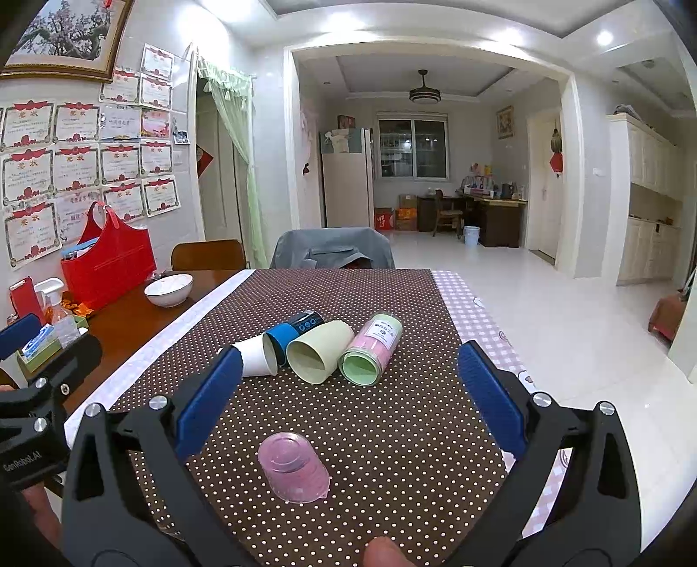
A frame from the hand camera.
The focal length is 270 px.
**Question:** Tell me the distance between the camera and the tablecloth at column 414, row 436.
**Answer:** ~29 cm

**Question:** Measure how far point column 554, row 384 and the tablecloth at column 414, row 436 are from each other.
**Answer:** ~141 cm

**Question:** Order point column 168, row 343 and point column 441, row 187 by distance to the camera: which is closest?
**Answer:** point column 168, row 343

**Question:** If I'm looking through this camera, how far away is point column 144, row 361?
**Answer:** ~41 cm

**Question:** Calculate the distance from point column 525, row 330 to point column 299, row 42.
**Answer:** ~323 cm

